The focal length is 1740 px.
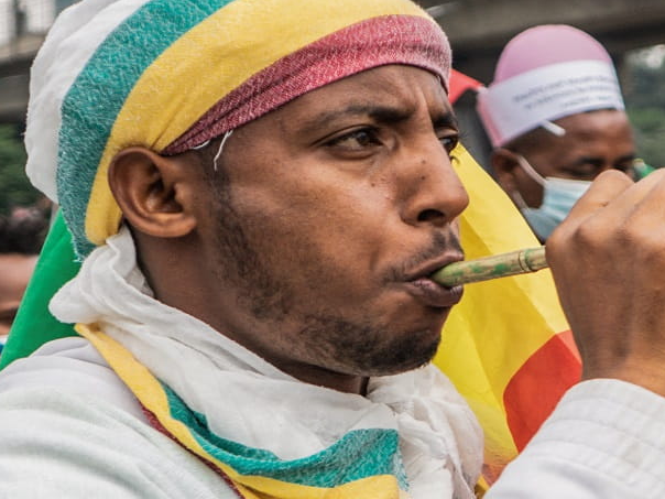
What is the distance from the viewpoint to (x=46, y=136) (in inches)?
69.5

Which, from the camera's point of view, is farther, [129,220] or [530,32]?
[530,32]

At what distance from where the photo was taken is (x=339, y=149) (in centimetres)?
160

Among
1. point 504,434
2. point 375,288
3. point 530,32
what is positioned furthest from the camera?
point 530,32

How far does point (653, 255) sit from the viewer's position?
54.5 inches

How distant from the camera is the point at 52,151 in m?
1.77

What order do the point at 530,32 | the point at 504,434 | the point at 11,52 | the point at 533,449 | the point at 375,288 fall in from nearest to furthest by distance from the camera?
the point at 533,449
the point at 375,288
the point at 504,434
the point at 530,32
the point at 11,52

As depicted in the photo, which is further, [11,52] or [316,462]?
[11,52]

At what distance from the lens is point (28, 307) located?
1.97 m

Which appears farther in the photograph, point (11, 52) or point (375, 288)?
point (11, 52)

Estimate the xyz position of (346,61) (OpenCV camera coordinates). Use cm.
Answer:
(1, -17, 159)

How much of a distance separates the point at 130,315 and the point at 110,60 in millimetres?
237

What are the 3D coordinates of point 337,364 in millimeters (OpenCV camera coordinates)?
(5, 106, 1604)

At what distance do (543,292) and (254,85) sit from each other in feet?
1.71

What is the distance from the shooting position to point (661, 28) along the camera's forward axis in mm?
35421

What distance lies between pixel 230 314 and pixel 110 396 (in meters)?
0.15

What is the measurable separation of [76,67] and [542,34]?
3.39 m

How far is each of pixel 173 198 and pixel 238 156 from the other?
0.29ft

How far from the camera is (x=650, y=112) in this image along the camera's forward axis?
69551 millimetres

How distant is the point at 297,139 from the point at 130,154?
167 mm

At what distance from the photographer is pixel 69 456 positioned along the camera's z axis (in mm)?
1447

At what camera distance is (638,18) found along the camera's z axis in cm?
3450

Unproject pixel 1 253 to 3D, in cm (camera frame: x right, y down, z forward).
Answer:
(-100, 2, 539)
